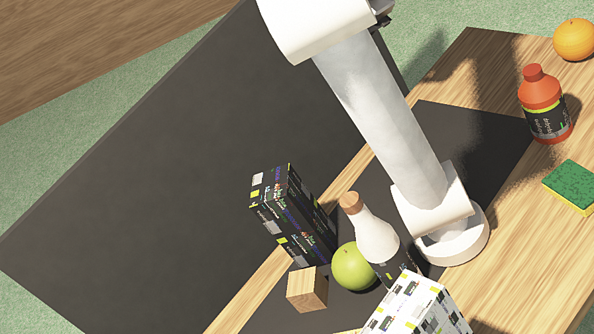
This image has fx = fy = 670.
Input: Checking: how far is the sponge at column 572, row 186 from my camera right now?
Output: 102.6 centimeters
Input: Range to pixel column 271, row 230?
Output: 113.6 centimeters
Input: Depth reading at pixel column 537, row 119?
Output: 109.9 centimeters
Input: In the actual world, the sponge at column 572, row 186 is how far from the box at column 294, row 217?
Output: 43.9 centimeters
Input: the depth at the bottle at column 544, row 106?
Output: 107.3 centimeters
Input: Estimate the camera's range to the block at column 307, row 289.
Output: 110.7 centimeters
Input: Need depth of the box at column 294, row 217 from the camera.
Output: 110.8 centimeters
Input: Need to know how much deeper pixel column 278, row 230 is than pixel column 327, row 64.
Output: 38.9 centimeters
